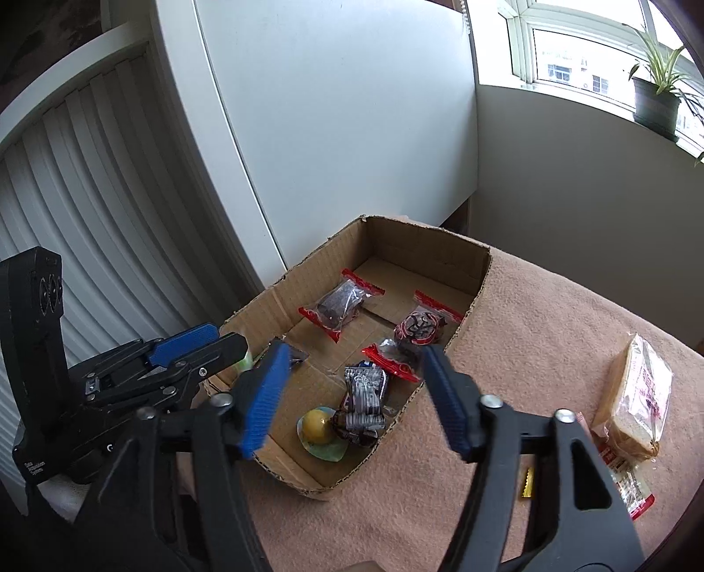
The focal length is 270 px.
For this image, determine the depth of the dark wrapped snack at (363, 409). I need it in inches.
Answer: 7.2 in
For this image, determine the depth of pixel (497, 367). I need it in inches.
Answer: 8.3 in
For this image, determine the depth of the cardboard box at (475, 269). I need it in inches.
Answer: 10.1 in
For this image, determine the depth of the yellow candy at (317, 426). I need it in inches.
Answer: 7.1 in
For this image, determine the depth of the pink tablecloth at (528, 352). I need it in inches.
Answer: 8.3 in
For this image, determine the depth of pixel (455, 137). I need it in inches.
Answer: 20.4 in
